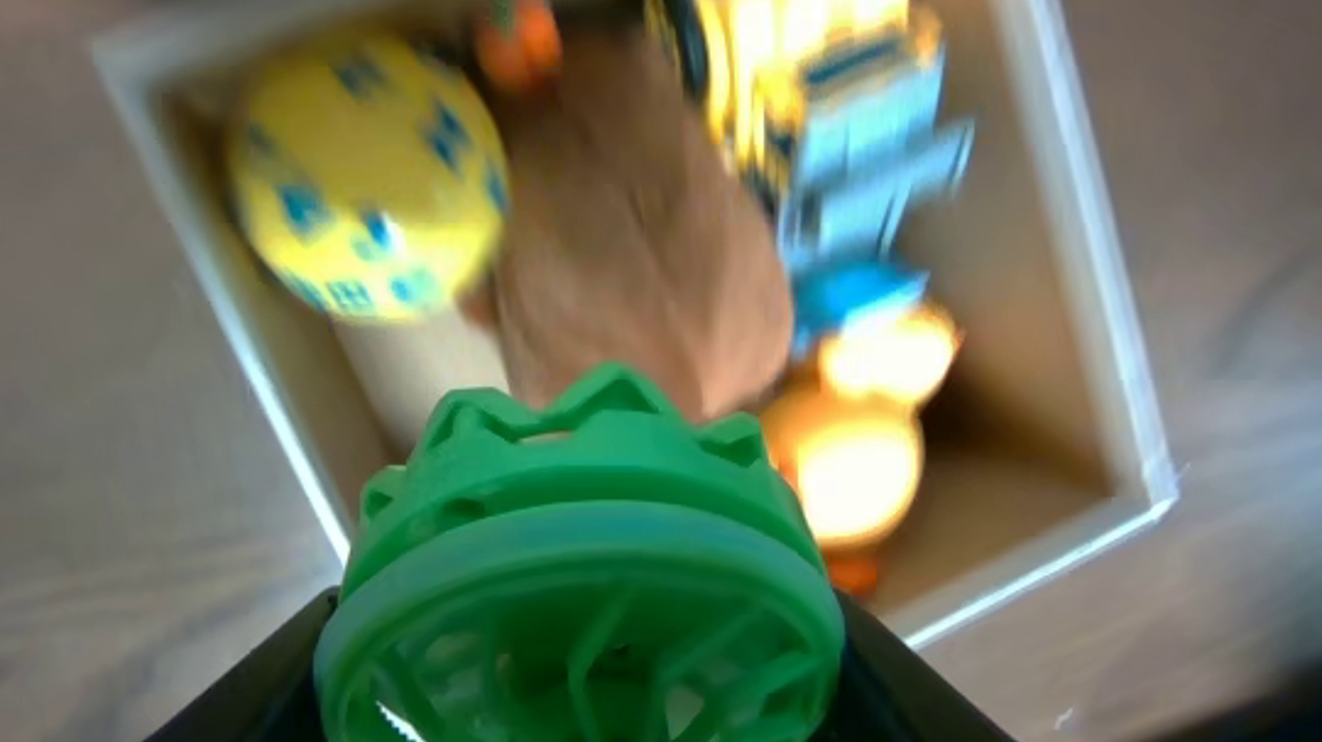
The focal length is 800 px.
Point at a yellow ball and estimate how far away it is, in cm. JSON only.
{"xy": [370, 177], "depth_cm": 16.7}
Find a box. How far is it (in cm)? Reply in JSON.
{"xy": [1049, 481], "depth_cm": 23.7}
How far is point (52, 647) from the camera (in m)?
0.253
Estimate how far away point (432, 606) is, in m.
0.070
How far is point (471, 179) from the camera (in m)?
0.179
